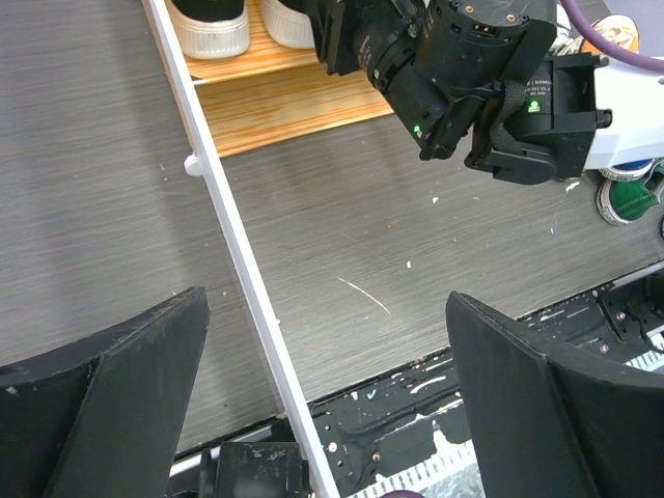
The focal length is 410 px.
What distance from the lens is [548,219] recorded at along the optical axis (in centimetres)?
60.2

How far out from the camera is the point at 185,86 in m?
0.20

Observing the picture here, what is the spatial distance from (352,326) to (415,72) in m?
0.31

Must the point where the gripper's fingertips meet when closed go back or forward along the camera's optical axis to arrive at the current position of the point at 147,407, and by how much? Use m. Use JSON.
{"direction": "back", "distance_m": 0.051}

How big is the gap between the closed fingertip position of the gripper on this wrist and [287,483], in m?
0.23

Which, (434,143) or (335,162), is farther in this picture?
(335,162)

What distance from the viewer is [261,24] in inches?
16.63

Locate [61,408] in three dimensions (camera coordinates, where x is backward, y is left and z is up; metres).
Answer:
(-0.067, 0.045, -0.026)

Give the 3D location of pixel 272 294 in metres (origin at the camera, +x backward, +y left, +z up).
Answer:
(-0.495, 0.073, -0.053)

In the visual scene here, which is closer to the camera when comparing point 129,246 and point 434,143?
point 434,143

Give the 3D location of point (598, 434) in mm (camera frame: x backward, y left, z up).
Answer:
(-66, -44, -30)

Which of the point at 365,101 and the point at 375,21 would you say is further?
the point at 365,101

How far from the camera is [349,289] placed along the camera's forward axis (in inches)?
20.26

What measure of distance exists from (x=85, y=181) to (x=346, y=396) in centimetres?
41.0

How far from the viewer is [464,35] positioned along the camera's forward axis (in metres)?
0.22

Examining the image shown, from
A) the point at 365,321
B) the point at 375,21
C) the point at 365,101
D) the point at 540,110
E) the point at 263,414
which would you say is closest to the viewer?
the point at 540,110

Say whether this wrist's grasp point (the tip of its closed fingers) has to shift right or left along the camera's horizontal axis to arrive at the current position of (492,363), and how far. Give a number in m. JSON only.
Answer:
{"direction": "right", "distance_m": 0.045}

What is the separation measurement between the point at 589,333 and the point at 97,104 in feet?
2.40

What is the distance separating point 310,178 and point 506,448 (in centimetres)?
47.8

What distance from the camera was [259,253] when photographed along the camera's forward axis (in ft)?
1.66

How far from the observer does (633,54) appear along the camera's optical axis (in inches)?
10.20

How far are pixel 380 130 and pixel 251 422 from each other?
0.42 metres

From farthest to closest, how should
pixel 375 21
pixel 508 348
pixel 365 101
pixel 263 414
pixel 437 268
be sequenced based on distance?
pixel 365 101 > pixel 437 268 > pixel 263 414 > pixel 375 21 > pixel 508 348

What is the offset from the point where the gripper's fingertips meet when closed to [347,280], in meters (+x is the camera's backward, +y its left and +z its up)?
(-0.368, -0.021, -0.021)

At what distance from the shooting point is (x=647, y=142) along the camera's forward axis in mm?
266

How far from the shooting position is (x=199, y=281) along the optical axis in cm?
48.4

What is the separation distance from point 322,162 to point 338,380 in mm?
287
